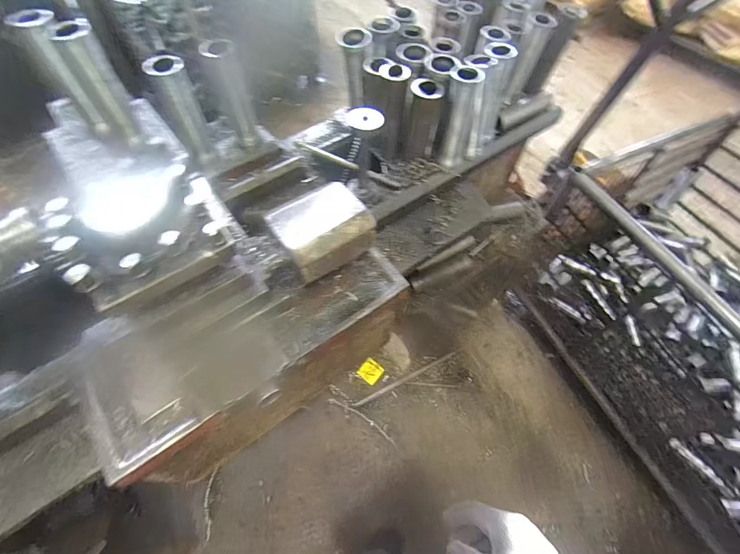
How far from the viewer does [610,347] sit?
124.7cm

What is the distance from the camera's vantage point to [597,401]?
1259 millimetres

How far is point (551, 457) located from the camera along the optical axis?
128.1cm

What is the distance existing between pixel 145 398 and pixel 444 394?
108.4cm

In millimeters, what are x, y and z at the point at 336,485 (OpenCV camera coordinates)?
(-113, 703, 1231)

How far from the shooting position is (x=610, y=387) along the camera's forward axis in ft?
4.005

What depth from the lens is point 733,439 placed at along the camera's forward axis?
3.559ft

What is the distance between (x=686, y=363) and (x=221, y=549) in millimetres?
1632

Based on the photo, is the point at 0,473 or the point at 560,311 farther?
the point at 560,311

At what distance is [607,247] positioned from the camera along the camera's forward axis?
113.1cm

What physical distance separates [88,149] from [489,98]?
0.759 meters

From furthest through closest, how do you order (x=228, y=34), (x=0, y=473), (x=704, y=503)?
1. (x=228, y=34)
2. (x=704, y=503)
3. (x=0, y=473)

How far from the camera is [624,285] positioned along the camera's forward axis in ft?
3.845

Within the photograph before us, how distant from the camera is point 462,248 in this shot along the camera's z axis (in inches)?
39.58

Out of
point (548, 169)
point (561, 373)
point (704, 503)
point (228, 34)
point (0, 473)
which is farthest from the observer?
point (228, 34)

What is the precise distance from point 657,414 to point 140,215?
1.488 metres

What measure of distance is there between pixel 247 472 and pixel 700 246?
1.883m

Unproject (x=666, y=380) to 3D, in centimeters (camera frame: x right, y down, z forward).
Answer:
(96.9, 33.8, 119.1)

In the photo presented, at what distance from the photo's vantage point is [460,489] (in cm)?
122.1

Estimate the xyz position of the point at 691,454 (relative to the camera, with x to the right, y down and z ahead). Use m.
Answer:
(0.938, 0.519, 1.063)

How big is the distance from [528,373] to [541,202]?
0.720m

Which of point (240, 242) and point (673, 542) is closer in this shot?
point (240, 242)
